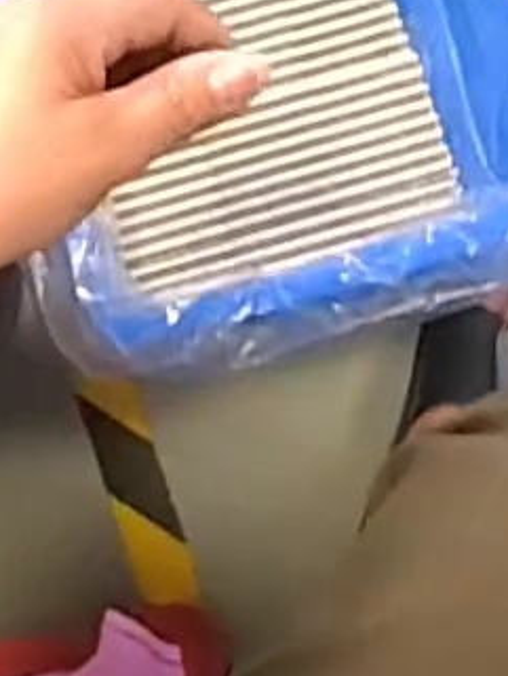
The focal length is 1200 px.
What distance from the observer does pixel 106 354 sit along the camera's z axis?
2.201 feet

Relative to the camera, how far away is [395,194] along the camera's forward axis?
2.406ft

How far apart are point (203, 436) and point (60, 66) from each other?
1.821ft

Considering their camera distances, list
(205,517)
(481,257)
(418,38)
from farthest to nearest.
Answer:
1. (205,517)
2. (418,38)
3. (481,257)

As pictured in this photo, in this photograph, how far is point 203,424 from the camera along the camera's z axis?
876 millimetres

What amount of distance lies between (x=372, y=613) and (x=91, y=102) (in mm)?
218

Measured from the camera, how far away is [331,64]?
734 mm

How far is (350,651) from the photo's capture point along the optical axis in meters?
0.45

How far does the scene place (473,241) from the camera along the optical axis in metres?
0.68

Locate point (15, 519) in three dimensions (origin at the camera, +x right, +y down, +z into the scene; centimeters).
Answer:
(-17.7, 13.4, 89.9)

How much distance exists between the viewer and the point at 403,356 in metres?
0.88

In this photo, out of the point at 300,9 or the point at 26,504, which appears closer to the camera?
the point at 300,9

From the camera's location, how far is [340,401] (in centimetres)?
88.2

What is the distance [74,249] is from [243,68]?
31.5 cm

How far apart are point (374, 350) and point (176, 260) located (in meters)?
0.22

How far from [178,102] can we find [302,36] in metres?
0.40

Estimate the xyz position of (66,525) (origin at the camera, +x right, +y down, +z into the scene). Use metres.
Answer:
(-0.143, 0.142, 0.920)

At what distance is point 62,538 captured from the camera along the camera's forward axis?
0.92 m

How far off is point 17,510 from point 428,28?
0.46 m

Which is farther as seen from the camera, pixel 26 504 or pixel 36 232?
pixel 26 504

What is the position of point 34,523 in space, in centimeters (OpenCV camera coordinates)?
(-16.5, 13.8, 90.7)

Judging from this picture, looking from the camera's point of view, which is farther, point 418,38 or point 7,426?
point 7,426

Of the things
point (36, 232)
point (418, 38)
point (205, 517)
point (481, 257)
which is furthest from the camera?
point (205, 517)
